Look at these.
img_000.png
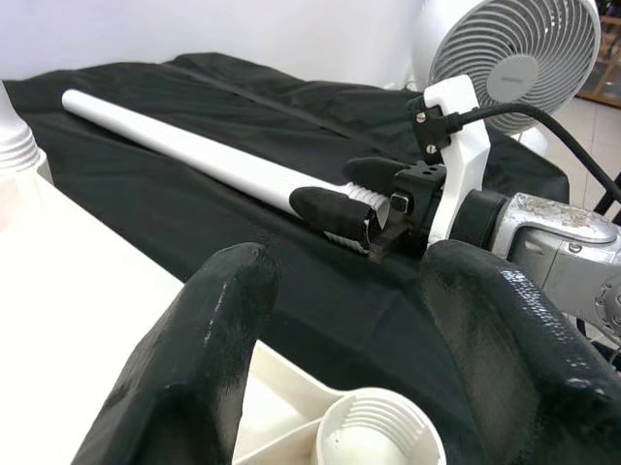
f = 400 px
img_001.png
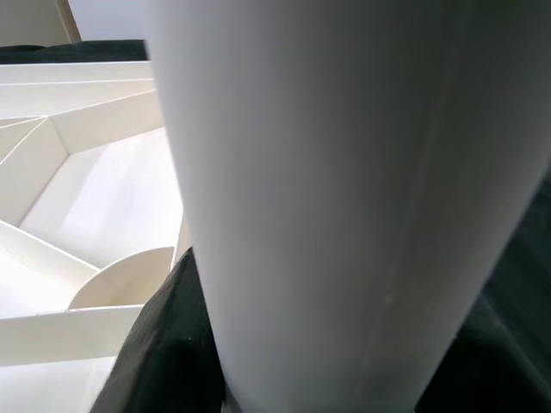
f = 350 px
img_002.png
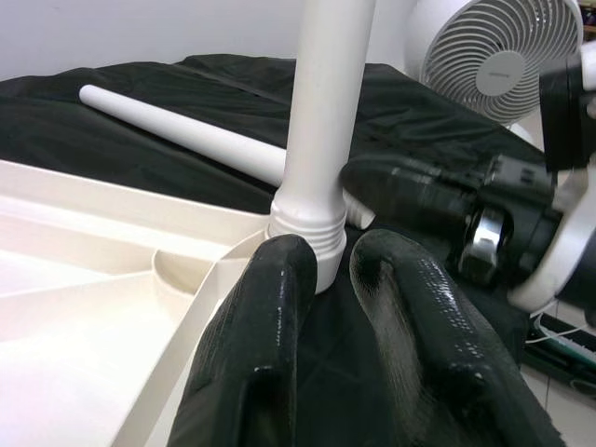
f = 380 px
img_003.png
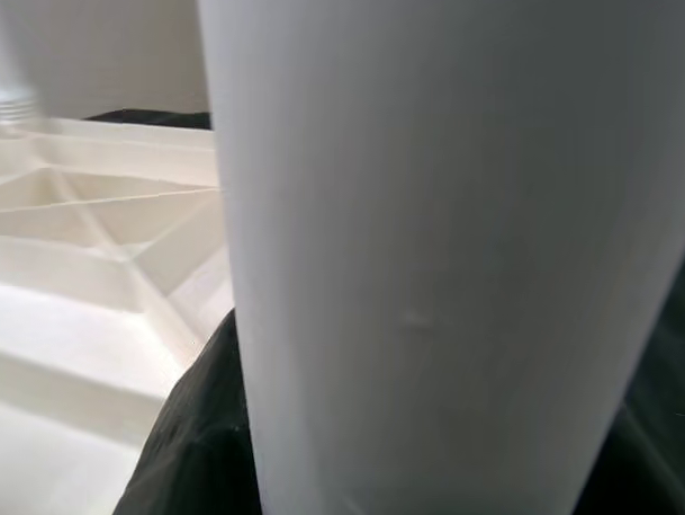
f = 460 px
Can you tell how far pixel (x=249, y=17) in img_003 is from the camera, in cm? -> roughly 4.4 centimeters
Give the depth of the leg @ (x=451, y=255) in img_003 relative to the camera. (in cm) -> roughly 4.6 centimeters
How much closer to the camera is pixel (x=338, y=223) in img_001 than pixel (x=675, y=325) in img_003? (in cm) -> 2.2 centimeters
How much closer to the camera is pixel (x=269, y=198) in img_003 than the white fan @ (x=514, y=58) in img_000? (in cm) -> 50.6 centimeters
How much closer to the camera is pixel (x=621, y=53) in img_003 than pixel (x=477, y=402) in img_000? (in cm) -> 3.3 centimeters
